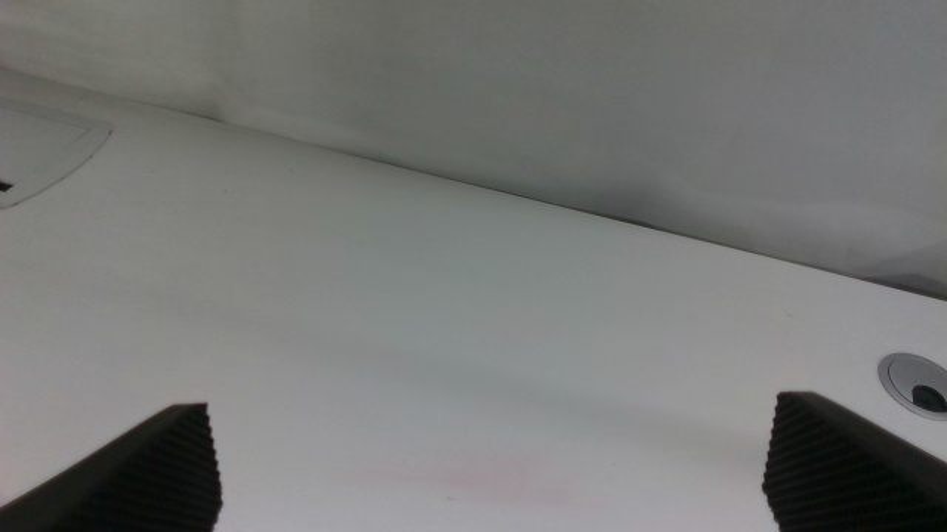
**Question:** How far do I need to slide sideways to line up with the round grey grommet at <912, 377> (centimeters)? Tell me briefly.
**Answer:** Roughly 28.7 centimeters right for the round grey grommet at <912, 377>.

**Question:** If the gripper moves 20 centimeters in the direction it points, is it still short of the round grey grommet at <912, 377>, or not?
**Answer:** Yes.

